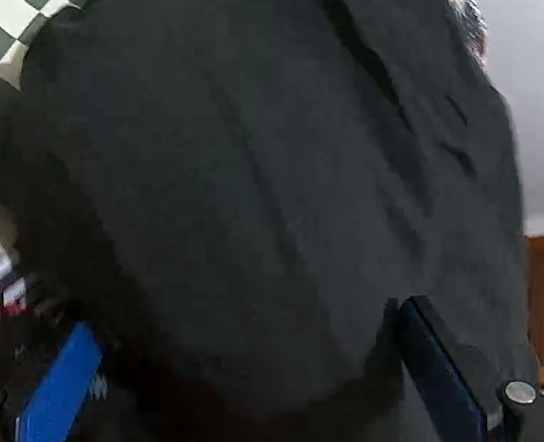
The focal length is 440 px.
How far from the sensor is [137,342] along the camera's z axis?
3.76 inches

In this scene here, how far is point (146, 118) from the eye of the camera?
0.094 meters

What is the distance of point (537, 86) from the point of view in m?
1.393

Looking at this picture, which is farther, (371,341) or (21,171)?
(371,341)

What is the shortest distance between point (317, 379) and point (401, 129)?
8.0 cm

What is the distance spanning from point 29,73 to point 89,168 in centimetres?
3.8

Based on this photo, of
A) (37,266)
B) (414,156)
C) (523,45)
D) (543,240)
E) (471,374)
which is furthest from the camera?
(543,240)

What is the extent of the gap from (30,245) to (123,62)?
5.1cm

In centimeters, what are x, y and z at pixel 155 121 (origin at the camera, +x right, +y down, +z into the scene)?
(-2.6, -2.2, 9.5)

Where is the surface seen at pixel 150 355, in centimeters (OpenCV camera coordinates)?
(-2.8, 3.2, 9.6)

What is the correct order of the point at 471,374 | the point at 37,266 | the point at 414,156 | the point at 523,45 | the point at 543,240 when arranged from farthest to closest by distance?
the point at 543,240 > the point at 523,45 > the point at 414,156 > the point at 37,266 > the point at 471,374

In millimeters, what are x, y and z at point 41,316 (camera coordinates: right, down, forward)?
(-59, 26, 100)

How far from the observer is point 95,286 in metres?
0.094

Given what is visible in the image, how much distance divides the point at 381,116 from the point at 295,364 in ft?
0.262

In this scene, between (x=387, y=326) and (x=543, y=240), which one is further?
(x=543, y=240)

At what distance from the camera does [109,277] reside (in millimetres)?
92

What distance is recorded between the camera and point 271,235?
102 millimetres

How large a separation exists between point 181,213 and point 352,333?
0.052 meters

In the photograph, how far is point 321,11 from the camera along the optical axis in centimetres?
13.0

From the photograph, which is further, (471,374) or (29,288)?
(29,288)

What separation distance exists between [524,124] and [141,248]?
6.150ft

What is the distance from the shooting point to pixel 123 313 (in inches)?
3.69

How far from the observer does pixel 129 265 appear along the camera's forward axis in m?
0.091
